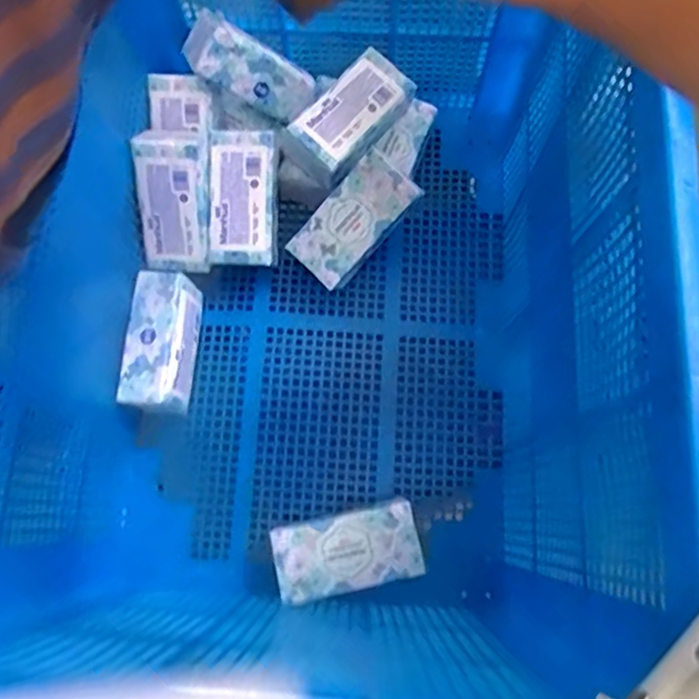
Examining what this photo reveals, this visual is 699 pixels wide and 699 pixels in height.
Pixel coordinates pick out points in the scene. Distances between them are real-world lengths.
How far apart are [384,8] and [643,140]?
1.455 feet

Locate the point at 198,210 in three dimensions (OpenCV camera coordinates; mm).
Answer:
(-195, -180, 832)

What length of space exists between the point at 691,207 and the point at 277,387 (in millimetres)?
577

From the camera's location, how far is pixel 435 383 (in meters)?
0.89

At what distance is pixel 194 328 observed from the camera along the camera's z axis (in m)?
0.87

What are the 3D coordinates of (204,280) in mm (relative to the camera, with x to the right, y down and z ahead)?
(-203, -97, 903)

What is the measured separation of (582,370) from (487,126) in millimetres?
496

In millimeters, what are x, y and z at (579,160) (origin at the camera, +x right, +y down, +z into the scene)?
(223, -183, 624)

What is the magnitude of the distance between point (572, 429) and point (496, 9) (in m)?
0.51

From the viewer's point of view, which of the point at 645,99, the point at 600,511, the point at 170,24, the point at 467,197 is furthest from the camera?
the point at 467,197

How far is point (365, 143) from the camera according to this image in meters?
0.82

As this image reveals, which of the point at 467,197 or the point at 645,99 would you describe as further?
the point at 467,197

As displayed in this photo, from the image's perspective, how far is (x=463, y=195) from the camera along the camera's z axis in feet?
3.10

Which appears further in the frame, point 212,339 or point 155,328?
point 212,339

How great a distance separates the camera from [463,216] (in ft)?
3.09

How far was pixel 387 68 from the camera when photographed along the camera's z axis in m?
0.85

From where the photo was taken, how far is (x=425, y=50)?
872 mm

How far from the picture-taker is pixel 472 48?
85.1 centimetres

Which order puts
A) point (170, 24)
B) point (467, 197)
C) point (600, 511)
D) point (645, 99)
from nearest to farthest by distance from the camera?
point (645, 99), point (600, 511), point (170, 24), point (467, 197)

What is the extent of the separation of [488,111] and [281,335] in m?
0.44

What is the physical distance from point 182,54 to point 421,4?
0.31 meters

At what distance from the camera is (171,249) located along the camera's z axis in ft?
2.82

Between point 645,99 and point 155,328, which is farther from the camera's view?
point 155,328
